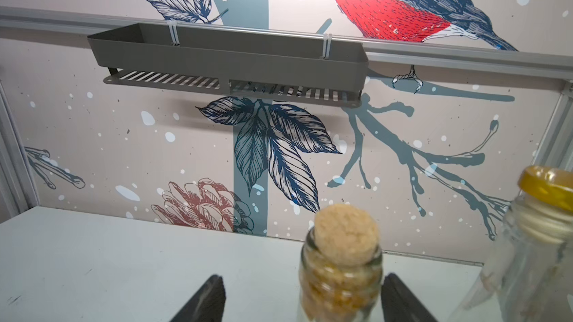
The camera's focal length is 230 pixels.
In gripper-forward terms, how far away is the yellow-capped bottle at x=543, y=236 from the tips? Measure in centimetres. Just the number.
2.1

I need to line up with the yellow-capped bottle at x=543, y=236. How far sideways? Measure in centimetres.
11.6 to the right

